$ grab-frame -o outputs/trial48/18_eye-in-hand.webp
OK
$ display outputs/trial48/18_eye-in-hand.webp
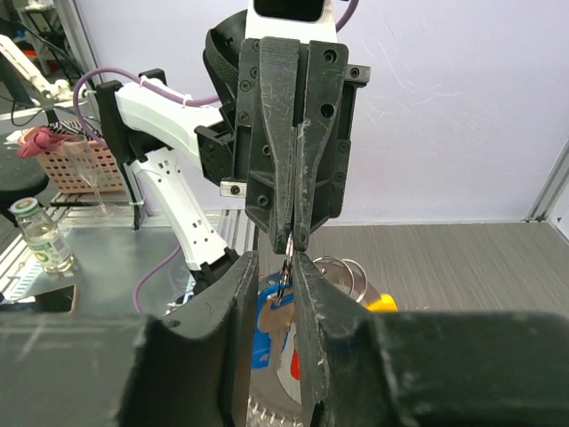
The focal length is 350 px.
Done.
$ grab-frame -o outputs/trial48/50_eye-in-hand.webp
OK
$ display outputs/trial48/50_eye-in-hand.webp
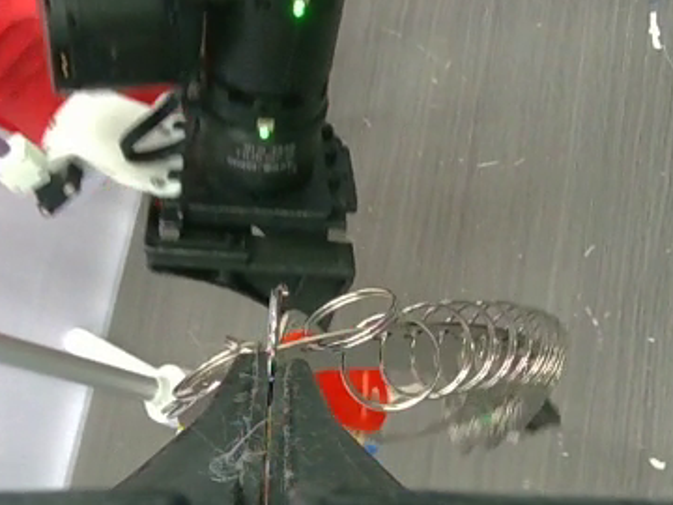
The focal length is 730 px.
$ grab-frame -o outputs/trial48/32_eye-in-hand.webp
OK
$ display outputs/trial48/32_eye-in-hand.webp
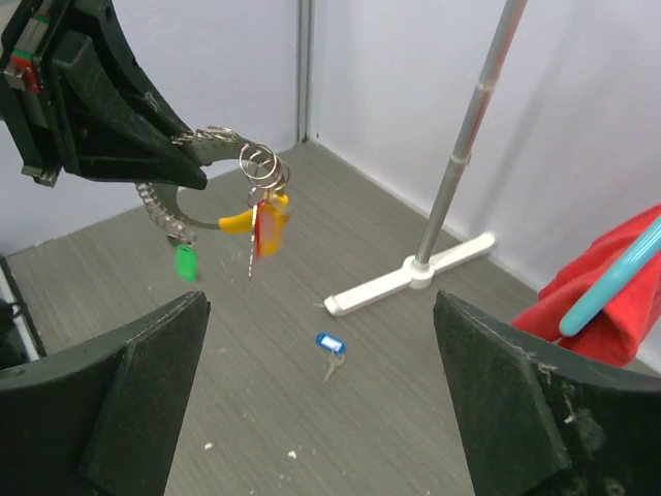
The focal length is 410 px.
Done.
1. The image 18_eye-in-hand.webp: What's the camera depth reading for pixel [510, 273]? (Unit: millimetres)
It's about 717 mm away.
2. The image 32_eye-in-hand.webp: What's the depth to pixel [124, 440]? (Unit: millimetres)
It's 89 mm away.
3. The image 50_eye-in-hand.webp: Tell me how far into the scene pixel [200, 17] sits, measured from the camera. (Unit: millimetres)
Maybe 270 mm.
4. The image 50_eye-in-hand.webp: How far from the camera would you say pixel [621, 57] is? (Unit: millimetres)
The depth is 568 mm.
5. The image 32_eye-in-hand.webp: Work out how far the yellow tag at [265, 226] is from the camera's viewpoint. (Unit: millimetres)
It's roughly 292 mm from the lens.
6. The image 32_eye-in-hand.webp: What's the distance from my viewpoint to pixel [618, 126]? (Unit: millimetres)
Somewhere near 552 mm.
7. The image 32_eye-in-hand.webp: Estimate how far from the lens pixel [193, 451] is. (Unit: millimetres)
Its depth is about 503 mm.
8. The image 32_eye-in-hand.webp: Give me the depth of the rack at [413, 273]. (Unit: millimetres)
The camera is 701 mm from the rack at [413, 273].
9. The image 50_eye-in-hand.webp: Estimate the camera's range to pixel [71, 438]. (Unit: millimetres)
Looks like 798 mm.
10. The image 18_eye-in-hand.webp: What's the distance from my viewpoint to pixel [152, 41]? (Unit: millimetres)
Around 650 mm.
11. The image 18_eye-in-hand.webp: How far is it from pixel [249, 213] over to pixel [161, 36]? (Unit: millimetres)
Close to 587 mm.
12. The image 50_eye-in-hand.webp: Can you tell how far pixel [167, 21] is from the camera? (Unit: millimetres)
Somewhere near 263 mm.
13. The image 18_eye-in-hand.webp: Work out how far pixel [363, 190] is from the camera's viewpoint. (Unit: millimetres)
Looks like 864 mm.
